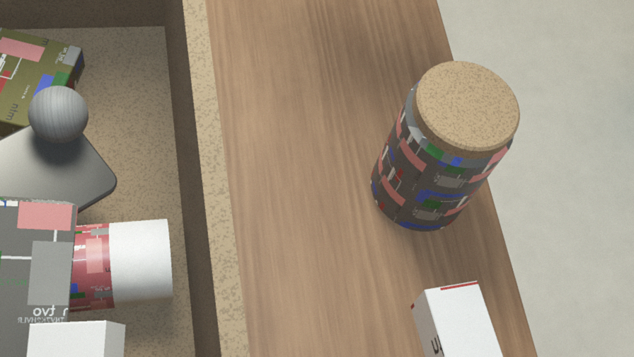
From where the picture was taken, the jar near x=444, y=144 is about 20.4 in away.
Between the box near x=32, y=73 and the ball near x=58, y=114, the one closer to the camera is the ball.
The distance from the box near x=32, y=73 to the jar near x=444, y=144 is 13.1 in.
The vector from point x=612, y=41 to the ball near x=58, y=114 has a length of 63.8 in.
